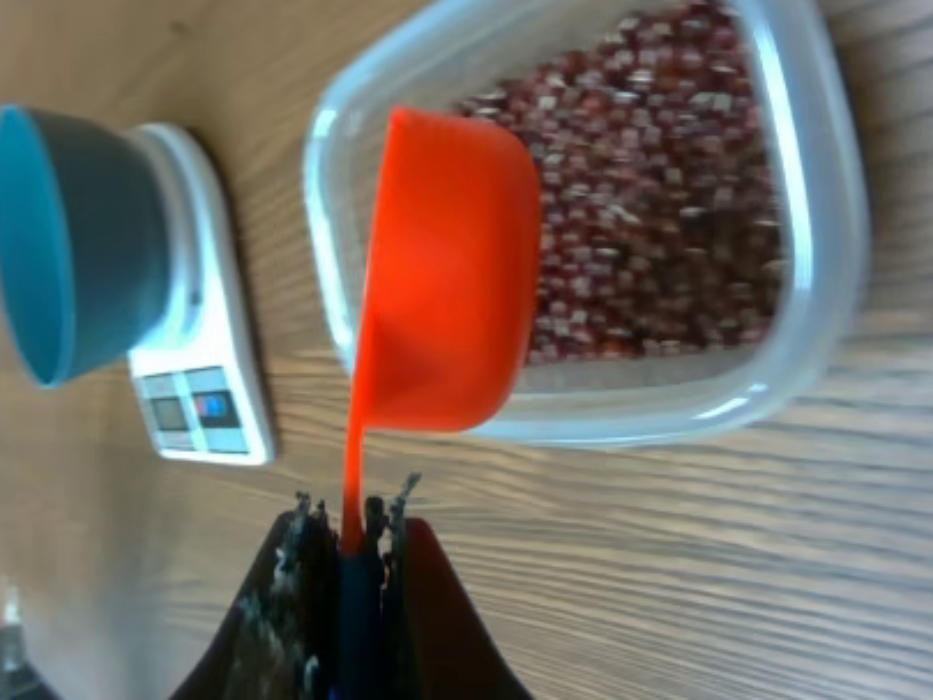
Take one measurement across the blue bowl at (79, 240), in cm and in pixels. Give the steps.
Physical size ≈ 13.7 cm
Opposite edges: (61, 117), (97, 365)
Size in the image = √((97 − 61)² + (365 − 117)²) = 251 px
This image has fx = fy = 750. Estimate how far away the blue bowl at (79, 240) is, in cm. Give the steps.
Distance = focal length × physical size / size in the image = 750 × 13.7 / 251 = 40.9 cm
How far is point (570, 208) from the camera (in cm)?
22.2
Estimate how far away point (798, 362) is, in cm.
14.0
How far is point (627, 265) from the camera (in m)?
0.21
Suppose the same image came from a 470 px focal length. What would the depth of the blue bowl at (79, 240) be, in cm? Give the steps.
Distance = focal length × physical size / size in the image = 470 × 13.7 / 251 = 25.7 cm
